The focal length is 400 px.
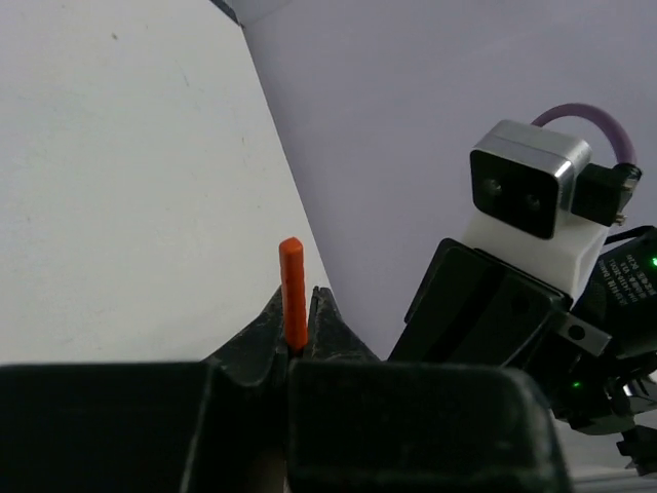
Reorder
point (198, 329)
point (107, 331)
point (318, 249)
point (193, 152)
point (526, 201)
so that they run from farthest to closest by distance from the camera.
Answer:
point (318, 249) → point (193, 152) → point (198, 329) → point (107, 331) → point (526, 201)

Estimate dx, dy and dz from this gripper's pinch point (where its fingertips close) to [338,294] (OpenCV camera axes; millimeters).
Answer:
(41, 73, 678)

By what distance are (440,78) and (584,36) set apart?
0.231 meters

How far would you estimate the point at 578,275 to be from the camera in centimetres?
16.9

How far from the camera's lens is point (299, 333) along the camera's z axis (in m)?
0.092

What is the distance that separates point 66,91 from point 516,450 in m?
0.392

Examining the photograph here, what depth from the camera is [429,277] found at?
0.626 feet

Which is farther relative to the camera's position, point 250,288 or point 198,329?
point 250,288

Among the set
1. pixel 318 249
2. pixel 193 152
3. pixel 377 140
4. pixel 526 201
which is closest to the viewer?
pixel 526 201

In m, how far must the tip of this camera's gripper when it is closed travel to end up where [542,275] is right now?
0.106

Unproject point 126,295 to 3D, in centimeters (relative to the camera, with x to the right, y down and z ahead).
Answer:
(-15.2, 3.5, 31.5)

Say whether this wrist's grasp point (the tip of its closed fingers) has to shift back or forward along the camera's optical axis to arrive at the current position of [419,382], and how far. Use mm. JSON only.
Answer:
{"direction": "back", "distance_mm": 117}

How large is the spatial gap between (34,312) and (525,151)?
0.927 feet

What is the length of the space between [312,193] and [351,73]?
0.244 meters

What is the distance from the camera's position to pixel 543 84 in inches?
26.92

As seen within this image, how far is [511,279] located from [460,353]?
0.038 metres

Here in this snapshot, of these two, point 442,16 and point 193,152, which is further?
point 442,16

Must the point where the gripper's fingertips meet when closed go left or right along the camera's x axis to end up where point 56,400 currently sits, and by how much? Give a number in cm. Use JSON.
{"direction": "left", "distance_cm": 1.6}

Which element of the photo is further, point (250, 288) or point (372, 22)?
point (372, 22)

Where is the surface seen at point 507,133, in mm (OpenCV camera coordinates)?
(80, -50, 171)

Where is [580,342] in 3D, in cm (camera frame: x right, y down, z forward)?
(10.6, 3.8, 16.3)

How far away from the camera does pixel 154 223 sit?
14.59 inches

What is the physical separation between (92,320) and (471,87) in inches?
27.77

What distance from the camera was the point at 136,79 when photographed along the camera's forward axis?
412 millimetres

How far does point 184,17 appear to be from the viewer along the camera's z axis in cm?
55.6

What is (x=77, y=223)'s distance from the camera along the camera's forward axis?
29.3 cm

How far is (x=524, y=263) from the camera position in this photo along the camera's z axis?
7.05 inches
